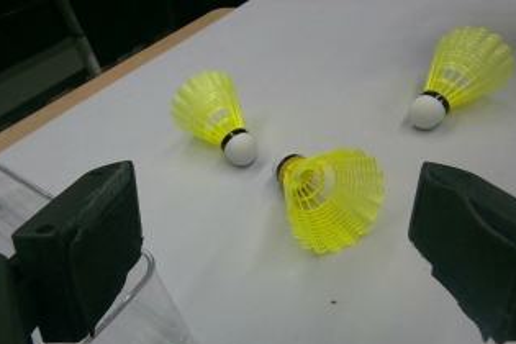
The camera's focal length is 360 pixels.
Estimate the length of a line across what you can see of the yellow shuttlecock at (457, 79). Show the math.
True size ~ 5.5 cm
Opposite edges: (437, 46), (470, 100)
Size in pixels = sqrt((470 - 437)**2 + (100 - 46)**2) = 63 px
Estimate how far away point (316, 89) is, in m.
0.372
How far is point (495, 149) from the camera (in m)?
0.259
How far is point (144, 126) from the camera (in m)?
0.372
